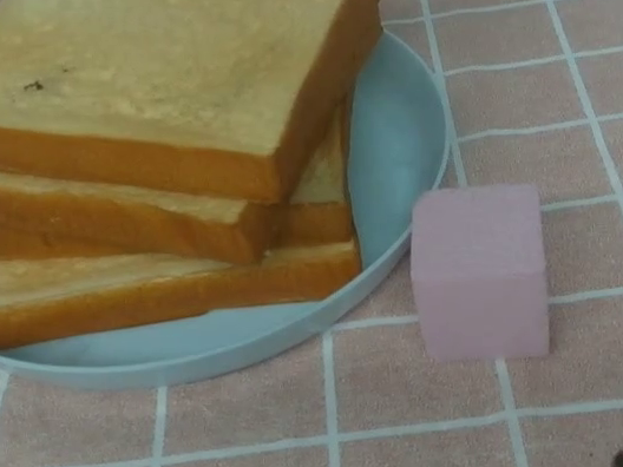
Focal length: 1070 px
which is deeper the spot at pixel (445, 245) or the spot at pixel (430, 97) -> spot at pixel (430, 97)
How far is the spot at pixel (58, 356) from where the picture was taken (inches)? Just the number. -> 12.4
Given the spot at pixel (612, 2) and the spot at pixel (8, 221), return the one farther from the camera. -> spot at pixel (612, 2)
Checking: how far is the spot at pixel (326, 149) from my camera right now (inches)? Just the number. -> 12.5
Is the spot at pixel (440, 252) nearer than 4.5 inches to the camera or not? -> no
